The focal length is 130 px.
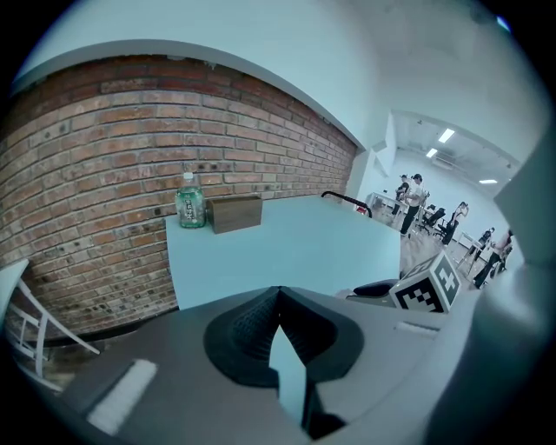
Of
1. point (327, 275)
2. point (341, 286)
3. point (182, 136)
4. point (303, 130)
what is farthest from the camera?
point (303, 130)

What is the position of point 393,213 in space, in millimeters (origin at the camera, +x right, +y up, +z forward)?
(4191, 305, 3794)

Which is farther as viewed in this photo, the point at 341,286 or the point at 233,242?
the point at 233,242

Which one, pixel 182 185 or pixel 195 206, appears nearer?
pixel 195 206

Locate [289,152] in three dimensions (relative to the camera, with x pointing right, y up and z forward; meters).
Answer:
(0.086, 0.459, 0.803)

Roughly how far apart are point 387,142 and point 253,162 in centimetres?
200.8

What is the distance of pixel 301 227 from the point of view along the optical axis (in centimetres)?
58.1

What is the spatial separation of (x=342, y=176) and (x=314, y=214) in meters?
1.130

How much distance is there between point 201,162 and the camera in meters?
0.499

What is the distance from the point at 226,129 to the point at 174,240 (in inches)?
19.97

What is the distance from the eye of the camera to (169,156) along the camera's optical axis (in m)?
0.397

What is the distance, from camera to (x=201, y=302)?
0.221 m

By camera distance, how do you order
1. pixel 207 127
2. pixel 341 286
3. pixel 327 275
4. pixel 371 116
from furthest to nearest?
pixel 371 116 → pixel 207 127 → pixel 327 275 → pixel 341 286

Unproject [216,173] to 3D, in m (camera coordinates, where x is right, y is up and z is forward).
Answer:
(-0.282, 0.229, 0.564)

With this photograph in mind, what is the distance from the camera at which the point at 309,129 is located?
81.9 cm

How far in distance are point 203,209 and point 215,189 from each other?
20.5cm

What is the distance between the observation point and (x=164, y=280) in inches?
22.10

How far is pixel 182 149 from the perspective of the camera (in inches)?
16.51

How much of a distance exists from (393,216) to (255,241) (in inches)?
209.41

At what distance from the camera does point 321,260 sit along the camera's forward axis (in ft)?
1.305

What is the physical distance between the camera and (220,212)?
0.409 m

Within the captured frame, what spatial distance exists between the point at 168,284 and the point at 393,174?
689.6 centimetres

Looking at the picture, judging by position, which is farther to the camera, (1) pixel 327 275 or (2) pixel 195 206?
(2) pixel 195 206
